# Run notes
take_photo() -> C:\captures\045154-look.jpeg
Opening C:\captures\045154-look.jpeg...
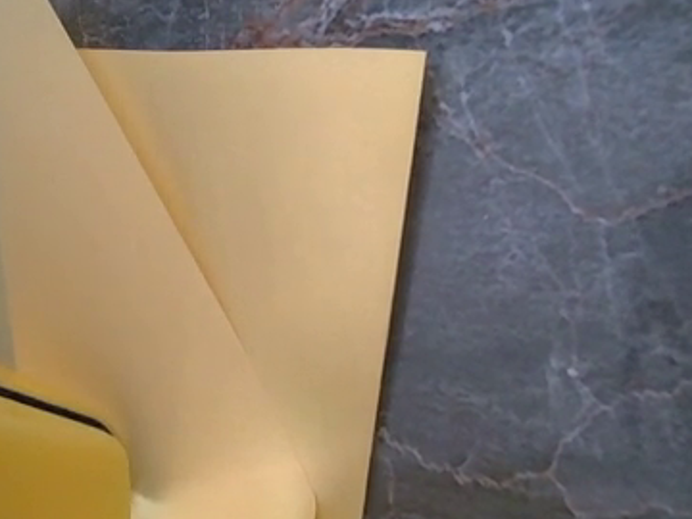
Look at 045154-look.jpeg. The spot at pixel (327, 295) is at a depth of 9 cm.
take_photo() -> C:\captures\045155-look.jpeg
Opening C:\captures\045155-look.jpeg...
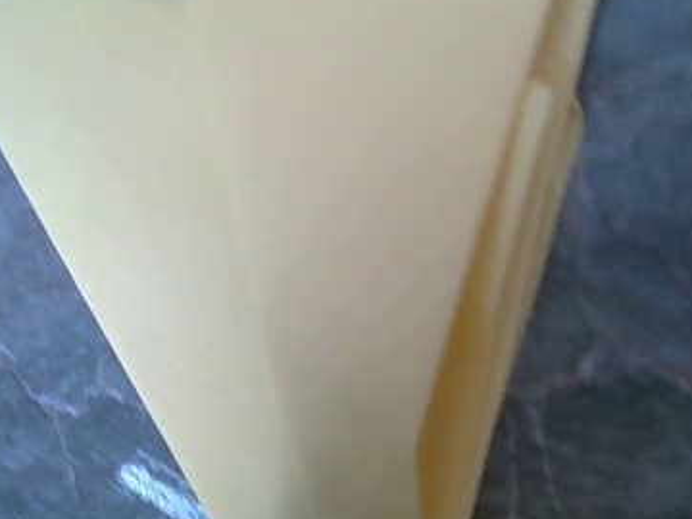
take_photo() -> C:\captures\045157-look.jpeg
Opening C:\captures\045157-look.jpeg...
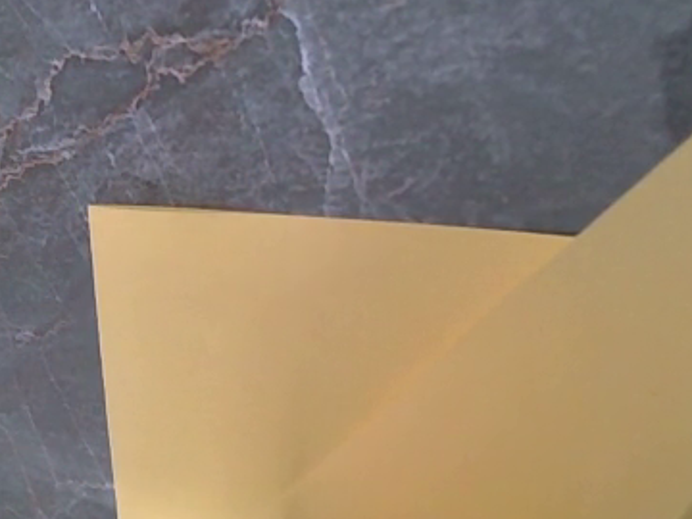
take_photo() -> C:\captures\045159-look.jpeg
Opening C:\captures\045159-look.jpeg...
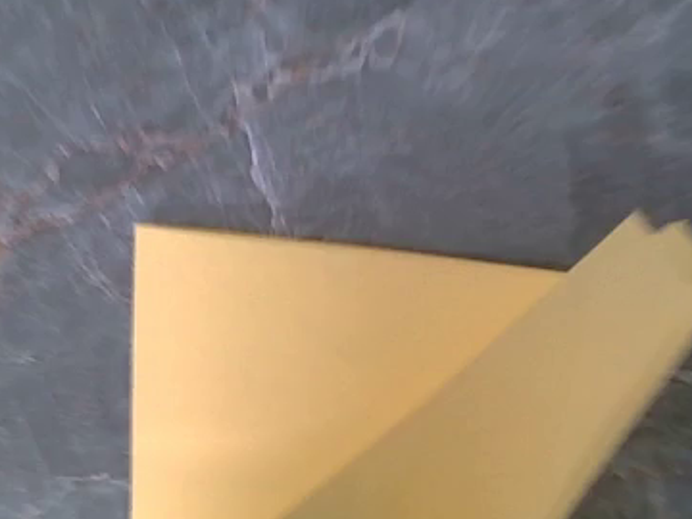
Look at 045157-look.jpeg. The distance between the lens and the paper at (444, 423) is 8 cm.
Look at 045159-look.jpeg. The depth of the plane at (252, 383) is 12 cm.
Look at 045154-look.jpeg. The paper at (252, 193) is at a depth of 10 cm.
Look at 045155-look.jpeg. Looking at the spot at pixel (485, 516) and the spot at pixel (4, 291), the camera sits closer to the spot at pixel (485, 516).
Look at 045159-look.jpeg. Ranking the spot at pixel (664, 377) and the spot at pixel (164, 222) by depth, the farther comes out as the spot at pixel (164, 222).
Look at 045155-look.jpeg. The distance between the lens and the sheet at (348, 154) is 8 cm.
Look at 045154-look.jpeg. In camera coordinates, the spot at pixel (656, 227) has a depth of 8 cm.
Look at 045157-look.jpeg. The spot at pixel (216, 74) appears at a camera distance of 8 cm.
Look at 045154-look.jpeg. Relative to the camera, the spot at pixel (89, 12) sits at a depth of 11 cm.
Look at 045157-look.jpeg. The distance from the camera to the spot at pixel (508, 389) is 7 cm.
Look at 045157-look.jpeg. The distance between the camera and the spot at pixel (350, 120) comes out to 8 cm.
